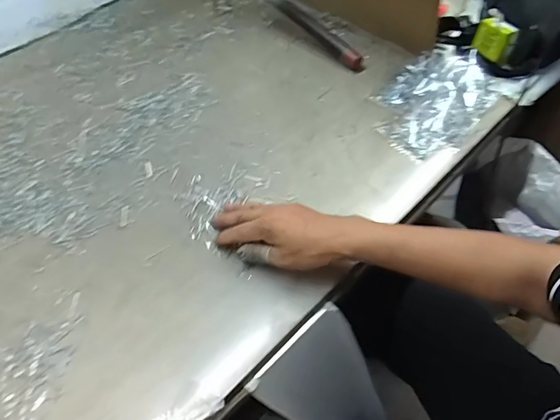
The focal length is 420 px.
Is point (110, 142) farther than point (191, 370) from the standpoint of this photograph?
Yes

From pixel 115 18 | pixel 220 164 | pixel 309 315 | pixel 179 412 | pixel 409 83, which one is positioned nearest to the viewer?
pixel 179 412

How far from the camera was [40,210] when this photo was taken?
547 mm

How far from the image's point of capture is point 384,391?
3.214 ft

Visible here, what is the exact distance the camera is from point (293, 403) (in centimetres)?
41.7

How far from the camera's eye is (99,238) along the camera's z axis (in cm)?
51.2

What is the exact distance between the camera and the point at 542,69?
0.66m

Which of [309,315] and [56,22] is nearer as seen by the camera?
[309,315]

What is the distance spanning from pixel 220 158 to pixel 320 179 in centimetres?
13.8

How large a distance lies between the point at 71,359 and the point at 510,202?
734 millimetres

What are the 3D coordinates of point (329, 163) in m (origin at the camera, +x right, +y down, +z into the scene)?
(0.071, -0.063, 0.564)

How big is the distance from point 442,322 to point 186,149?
1.425 feet

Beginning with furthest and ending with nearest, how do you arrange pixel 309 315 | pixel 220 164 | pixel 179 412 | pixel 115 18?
1. pixel 115 18
2. pixel 220 164
3. pixel 309 315
4. pixel 179 412

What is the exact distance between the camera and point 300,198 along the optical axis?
0.54 metres

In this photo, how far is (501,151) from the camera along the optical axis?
0.75 m

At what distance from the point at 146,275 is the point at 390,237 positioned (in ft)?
0.86

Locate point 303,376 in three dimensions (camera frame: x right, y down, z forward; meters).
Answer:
(0.027, 0.173, 0.426)

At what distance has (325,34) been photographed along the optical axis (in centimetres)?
70.2

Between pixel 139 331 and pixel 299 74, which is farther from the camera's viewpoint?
pixel 299 74

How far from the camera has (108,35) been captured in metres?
0.79

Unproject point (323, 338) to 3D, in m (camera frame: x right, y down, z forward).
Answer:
(0.049, 0.137, 0.438)

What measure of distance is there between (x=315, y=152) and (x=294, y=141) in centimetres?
3.8

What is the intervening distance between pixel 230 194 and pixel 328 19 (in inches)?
17.34
